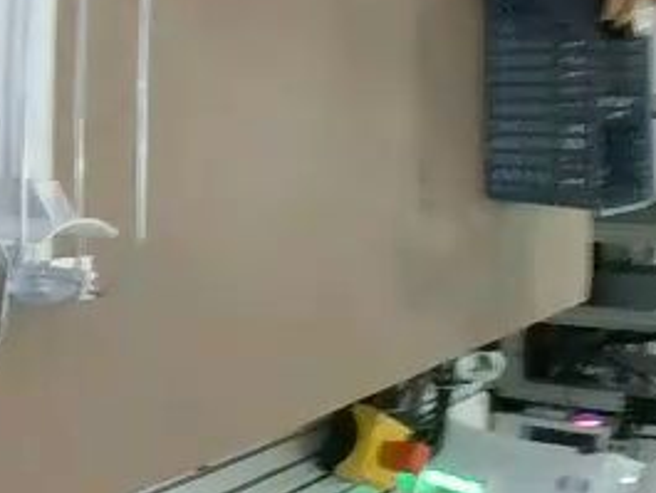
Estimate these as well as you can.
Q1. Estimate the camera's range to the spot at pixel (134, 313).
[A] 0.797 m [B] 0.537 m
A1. [B] 0.537 m

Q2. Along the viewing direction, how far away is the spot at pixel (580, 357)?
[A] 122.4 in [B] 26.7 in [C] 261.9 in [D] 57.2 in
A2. [A] 122.4 in

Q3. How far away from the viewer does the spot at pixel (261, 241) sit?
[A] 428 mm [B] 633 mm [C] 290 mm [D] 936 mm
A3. [B] 633 mm

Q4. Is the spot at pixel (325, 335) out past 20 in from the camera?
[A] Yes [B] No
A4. [A] Yes

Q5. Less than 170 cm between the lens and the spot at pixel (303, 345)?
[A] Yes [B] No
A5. [A] Yes

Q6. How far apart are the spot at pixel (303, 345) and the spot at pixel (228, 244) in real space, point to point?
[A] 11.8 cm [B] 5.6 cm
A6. [A] 11.8 cm

